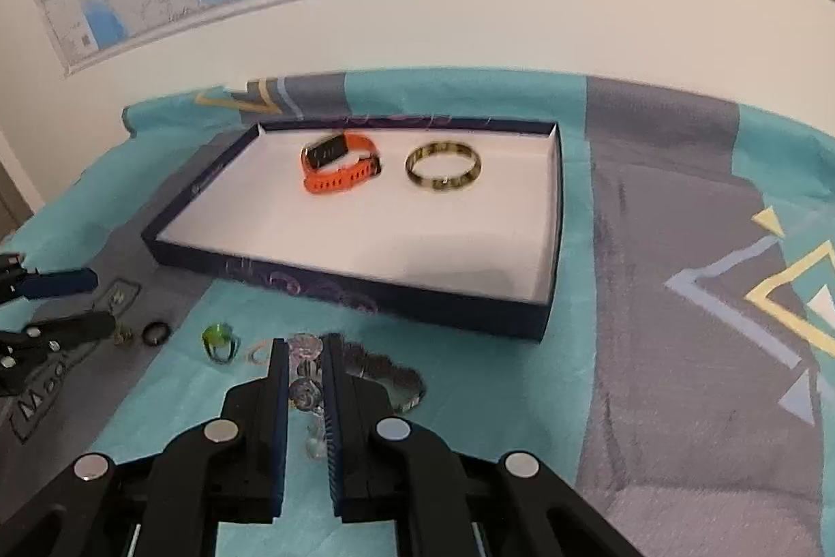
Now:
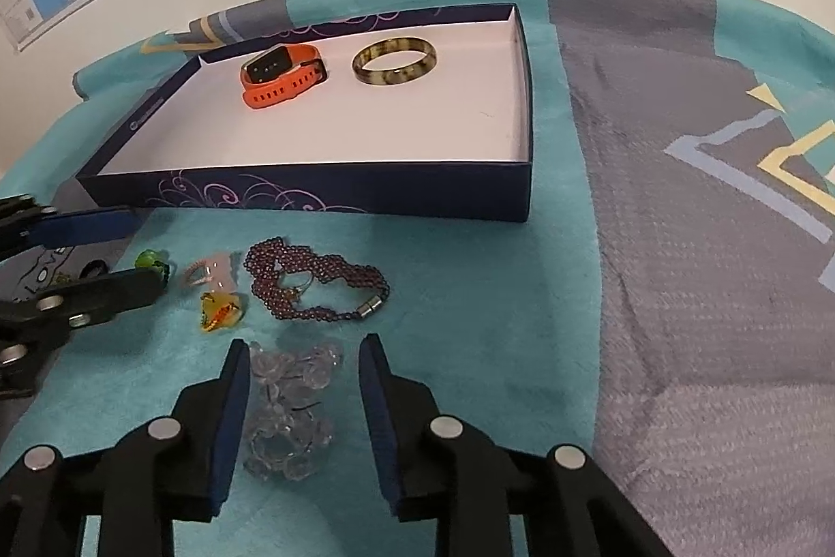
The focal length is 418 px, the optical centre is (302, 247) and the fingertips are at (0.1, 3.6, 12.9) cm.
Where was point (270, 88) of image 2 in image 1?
[329, 178]
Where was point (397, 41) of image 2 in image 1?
[447, 144]
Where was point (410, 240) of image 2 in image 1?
[445, 349]
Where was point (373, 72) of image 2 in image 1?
[425, 178]
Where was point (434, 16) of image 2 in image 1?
[483, 125]
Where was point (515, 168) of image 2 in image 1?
[536, 306]
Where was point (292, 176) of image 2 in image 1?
[351, 282]
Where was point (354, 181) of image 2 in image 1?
[405, 297]
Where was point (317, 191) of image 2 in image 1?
[372, 296]
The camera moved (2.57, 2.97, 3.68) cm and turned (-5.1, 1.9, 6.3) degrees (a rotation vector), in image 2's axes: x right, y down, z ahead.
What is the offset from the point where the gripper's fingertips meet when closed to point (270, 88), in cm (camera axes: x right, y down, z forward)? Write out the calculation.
In image 1: (329, 178)
Lens distortion: too large to triangulate
Depth ~ 28.5 cm
Right of the camera ~ -2.4 cm
Down from the camera ~ -11.5 cm
From the fingertips = (right, down, depth) - fingertips = (-2.4, -11.5, 28.5) - (0.1, 3.6, 12.9) = (-2.5, -15.1, 15.6) cm
If I closed now, would that point be between the fingertips? no
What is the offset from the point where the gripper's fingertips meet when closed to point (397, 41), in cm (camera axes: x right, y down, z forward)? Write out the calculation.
In image 1: (447, 144)
Lens distortion: too large to triangulate
Depth ~ 28.8 cm
Right of the camera ~ 7.3 cm
Down from the camera ~ -15.9 cm
From the fingertips = (right, down, depth) - fingertips = (7.3, -15.9, 28.8) - (0.1, 3.6, 12.9) = (7.2, -19.5, 15.9) cm
If I closed now, would that point be between the fingertips? no
